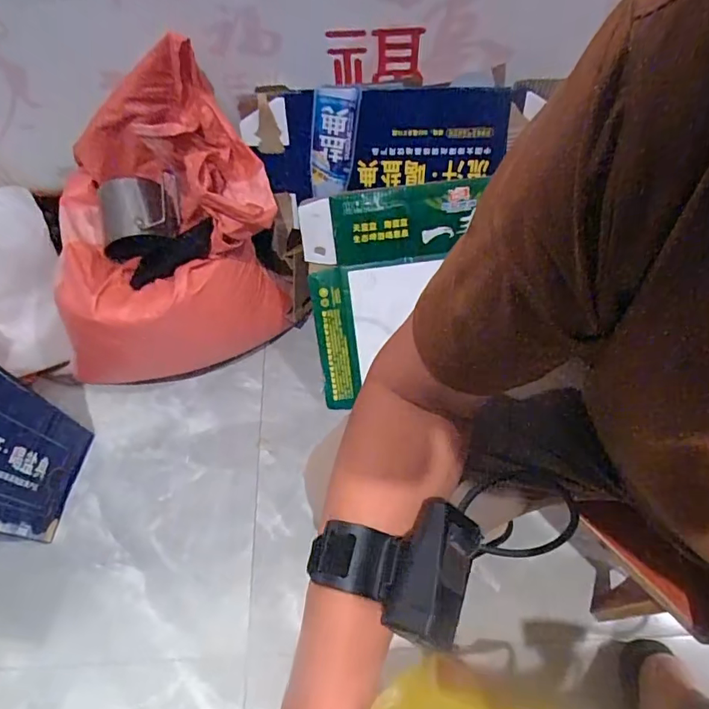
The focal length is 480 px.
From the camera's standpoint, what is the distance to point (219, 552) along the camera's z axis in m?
0.781

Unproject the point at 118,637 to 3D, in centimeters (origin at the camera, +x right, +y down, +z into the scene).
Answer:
(-36.1, 43.2, 73.1)

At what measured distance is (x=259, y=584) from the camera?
758 mm

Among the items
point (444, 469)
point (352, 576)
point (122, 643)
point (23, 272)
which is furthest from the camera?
point (23, 272)

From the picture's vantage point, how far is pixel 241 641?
0.719 metres

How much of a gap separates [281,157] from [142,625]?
0.775 m

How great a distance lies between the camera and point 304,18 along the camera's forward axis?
0.776m

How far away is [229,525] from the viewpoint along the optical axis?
0.807 metres

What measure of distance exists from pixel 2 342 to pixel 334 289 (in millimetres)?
622

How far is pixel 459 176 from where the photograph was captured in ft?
2.660

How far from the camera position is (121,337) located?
78.3cm

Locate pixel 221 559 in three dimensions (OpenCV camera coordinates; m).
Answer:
(-0.215, 0.332, 0.776)

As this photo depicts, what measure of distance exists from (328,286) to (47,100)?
576 millimetres

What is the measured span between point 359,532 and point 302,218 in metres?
0.620

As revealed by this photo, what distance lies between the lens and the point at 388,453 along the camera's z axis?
301mm

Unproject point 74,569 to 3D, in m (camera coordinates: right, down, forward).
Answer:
(-0.457, 0.352, 0.783)

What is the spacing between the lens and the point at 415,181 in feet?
2.664

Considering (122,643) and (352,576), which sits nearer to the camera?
(352,576)

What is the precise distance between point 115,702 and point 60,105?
3.146 feet

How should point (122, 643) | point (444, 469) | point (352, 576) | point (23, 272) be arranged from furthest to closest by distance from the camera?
point (23, 272)
point (122, 643)
point (444, 469)
point (352, 576)

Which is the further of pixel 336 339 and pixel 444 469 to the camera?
pixel 336 339

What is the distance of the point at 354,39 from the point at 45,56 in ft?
1.622
